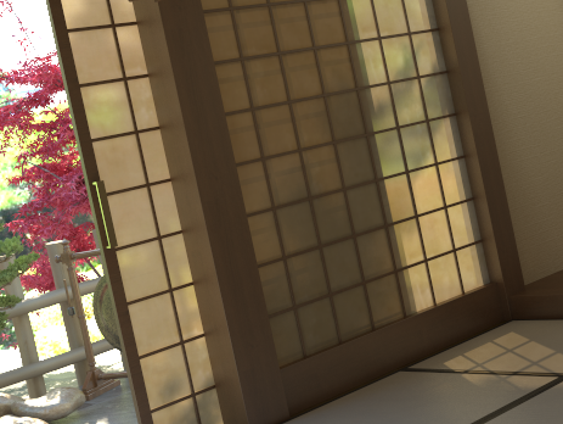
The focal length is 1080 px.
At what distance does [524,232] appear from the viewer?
664cm

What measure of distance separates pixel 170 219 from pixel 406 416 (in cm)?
139

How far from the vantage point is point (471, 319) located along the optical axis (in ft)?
20.3

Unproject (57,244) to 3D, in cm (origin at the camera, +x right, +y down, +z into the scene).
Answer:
(-158, 23, 754)

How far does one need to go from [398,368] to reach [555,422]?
4.94 ft

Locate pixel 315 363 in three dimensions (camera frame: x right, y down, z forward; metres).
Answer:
(0.17, 0.75, 5.36)

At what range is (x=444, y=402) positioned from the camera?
192 inches

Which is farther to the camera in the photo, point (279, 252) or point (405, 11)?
point (405, 11)

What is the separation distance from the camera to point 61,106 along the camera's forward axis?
443 inches

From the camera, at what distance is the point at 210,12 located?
5.17m

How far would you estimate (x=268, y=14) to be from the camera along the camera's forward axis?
17.8ft

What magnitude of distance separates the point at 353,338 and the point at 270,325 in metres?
0.56

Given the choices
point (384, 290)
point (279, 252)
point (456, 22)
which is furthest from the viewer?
point (456, 22)

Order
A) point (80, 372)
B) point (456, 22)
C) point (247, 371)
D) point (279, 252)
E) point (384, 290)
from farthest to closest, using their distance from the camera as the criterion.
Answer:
point (80, 372) → point (456, 22) → point (384, 290) → point (279, 252) → point (247, 371)

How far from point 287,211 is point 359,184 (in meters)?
0.54

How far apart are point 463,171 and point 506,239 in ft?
1.54

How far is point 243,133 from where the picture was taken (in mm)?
5241

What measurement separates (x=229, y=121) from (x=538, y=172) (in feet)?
8.01

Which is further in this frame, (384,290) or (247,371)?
(384,290)

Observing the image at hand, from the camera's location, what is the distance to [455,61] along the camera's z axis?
6.26 m

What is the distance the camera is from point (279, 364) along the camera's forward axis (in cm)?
526

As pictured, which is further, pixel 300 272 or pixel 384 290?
pixel 384 290

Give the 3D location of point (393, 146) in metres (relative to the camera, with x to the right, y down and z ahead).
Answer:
(0.61, -0.36, 5.95)
